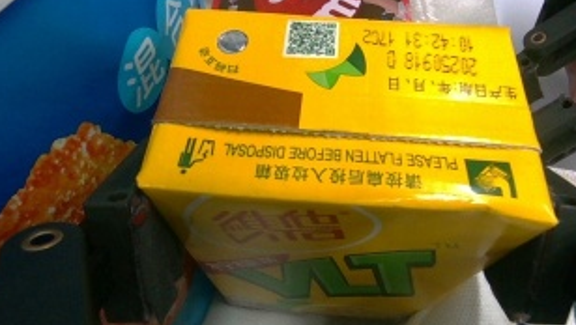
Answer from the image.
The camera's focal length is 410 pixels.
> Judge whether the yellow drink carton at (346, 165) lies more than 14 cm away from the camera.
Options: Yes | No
No
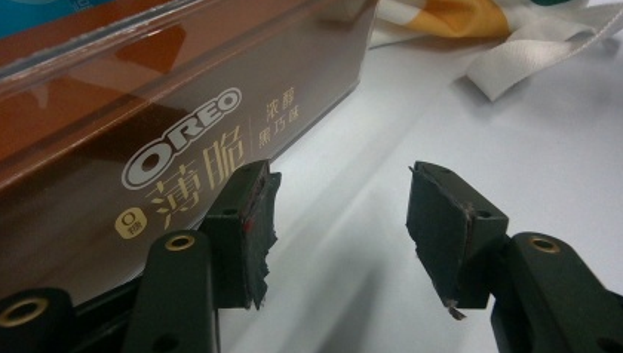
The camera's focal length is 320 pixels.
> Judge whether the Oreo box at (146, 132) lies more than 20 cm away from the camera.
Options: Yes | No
No
